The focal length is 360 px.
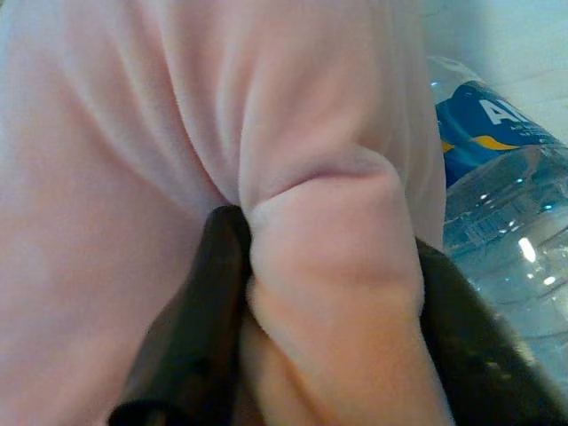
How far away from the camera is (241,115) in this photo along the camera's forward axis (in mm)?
75

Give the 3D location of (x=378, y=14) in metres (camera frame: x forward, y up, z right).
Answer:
(0.073, 0.040, 0.019)

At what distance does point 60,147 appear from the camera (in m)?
0.10

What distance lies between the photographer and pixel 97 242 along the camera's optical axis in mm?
91

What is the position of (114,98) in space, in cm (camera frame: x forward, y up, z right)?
(8.9, 2.8, -4.2)

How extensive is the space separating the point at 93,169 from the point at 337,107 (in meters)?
0.07

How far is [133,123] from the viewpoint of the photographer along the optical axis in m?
0.09

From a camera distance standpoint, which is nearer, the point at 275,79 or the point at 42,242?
the point at 275,79

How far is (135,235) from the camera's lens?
0.09 metres

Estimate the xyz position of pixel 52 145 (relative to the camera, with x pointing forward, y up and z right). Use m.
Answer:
(0.097, 0.017, -0.062)

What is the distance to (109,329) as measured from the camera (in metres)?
0.09

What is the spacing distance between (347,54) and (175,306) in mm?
57

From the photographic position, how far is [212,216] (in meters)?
0.08

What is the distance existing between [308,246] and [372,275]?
0.039 ft

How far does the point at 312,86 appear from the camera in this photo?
69 millimetres

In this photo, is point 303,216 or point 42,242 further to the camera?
point 42,242

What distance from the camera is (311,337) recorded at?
6.0 cm

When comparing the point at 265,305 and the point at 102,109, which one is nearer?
the point at 265,305

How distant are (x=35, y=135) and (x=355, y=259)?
93 mm

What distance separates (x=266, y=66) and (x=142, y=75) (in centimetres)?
3.3
